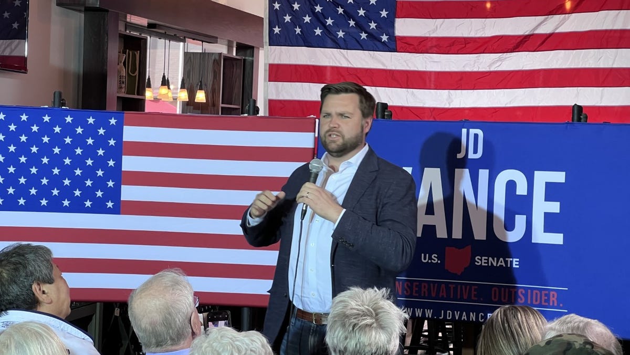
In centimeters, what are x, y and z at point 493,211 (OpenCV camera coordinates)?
(90, 17, 378)

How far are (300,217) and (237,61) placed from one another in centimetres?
927

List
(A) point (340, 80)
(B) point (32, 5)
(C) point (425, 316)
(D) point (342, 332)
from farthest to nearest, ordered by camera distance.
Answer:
1. (B) point (32, 5)
2. (A) point (340, 80)
3. (C) point (425, 316)
4. (D) point (342, 332)

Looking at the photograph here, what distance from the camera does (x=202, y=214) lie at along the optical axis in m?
4.08

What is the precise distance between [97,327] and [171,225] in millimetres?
1379

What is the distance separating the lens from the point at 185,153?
161 inches

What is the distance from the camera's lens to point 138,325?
2.28 meters

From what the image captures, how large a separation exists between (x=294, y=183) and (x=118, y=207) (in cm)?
143

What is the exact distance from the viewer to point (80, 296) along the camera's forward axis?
4027 millimetres

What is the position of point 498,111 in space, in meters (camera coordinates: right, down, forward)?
(1.34, -0.48, 5.50)

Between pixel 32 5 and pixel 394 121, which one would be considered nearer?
pixel 394 121

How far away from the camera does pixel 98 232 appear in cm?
406

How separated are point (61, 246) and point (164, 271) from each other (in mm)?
1822

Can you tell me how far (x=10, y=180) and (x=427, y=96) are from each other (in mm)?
2999

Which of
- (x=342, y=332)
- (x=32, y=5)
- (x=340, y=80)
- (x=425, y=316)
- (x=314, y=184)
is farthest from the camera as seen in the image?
(x=32, y=5)

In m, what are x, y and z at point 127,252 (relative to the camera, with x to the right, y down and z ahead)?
(-1.01, 0.40, 4.05)

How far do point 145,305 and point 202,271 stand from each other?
179 cm

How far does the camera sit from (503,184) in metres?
3.77

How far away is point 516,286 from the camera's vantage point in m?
3.73

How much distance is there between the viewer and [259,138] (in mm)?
4059

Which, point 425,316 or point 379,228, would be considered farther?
point 425,316

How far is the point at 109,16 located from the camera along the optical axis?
26.8 feet

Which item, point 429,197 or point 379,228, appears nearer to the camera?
point 379,228
